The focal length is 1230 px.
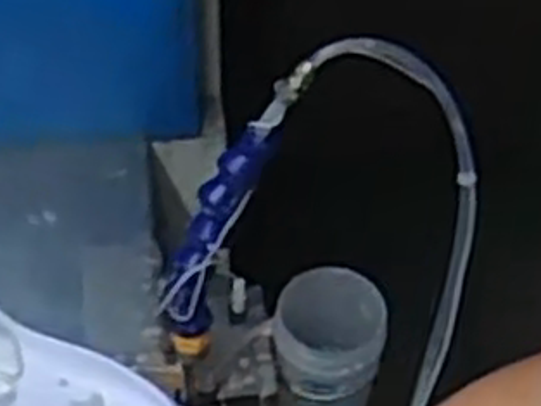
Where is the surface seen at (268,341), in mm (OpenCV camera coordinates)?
(-1, 95, 848)

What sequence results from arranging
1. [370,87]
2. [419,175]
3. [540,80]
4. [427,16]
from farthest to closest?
[540,80] > [427,16] > [419,175] > [370,87]

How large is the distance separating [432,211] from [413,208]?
0.058ft

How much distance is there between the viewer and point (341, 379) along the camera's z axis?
83.8 centimetres

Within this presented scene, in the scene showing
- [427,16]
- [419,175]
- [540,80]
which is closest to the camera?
[419,175]

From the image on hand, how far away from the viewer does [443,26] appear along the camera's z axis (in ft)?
3.41

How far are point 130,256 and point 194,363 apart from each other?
0.303 ft

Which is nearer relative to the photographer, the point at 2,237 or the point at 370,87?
the point at 370,87

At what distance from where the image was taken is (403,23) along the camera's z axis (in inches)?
39.75

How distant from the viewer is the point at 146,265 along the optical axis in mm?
818

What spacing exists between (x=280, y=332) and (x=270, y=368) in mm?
33

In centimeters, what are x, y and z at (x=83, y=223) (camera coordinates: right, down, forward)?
(-12.8, 1.4, 86.1)

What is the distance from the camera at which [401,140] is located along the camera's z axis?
2.614 ft

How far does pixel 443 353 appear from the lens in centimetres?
78.8

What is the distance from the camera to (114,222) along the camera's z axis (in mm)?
870

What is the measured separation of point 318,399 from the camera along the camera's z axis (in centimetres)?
85.6

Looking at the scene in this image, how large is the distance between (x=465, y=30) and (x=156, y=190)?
1.000ft

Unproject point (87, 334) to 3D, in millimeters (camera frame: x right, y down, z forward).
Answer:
(-112, 81, 768)

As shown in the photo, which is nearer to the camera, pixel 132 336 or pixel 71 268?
pixel 132 336

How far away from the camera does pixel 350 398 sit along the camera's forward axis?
33.54 inches

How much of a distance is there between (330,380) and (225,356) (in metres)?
0.07

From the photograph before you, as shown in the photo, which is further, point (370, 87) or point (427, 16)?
point (427, 16)

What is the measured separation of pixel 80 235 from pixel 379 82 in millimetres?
252
